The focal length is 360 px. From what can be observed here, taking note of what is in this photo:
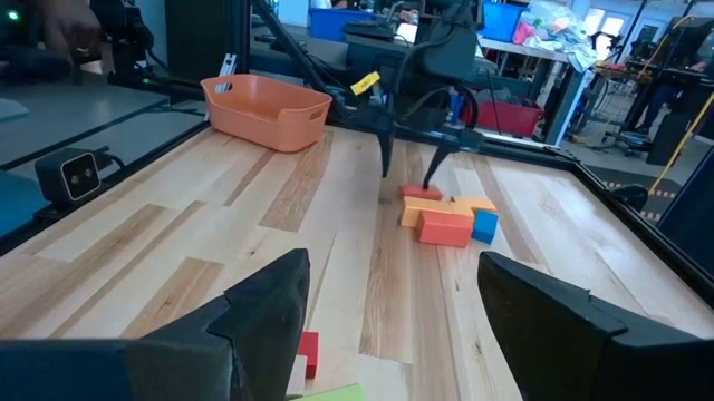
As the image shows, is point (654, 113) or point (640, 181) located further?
point (654, 113)

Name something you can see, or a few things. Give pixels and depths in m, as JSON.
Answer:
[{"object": "blue block", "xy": [484, 226], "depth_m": 0.469}]

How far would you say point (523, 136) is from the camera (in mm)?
3116

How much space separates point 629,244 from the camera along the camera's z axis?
21.13 inches

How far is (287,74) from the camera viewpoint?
877mm

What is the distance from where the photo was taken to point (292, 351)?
90mm

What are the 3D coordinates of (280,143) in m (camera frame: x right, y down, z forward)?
(-0.136, -0.102, 0.601)

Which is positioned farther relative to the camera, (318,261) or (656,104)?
(656,104)

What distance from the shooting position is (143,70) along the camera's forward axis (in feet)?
2.541

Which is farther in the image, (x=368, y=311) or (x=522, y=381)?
(x=368, y=311)

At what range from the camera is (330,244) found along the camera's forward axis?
0.407 meters

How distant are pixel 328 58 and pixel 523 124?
2.389 m

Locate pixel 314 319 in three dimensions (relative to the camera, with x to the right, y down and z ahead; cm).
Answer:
(-4.2, 9.8, 30.9)

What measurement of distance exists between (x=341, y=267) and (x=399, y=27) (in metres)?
1.288

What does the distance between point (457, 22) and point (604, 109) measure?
5.607m

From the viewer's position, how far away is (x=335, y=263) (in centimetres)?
38.1

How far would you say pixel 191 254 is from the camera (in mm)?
351

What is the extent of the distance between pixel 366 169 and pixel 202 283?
0.342m
